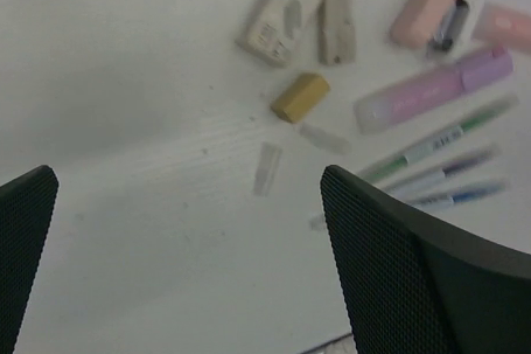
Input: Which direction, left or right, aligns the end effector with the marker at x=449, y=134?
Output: right
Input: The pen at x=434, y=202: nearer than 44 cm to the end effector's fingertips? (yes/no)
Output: yes
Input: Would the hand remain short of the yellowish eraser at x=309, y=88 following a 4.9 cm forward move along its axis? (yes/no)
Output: yes
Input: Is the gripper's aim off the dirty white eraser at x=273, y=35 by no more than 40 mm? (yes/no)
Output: no
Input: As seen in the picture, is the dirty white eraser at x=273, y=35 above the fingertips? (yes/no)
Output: yes
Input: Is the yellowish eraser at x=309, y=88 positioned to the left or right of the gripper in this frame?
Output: right
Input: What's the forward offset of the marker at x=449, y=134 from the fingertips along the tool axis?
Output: ~12.8 cm
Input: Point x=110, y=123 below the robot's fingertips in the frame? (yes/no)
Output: no
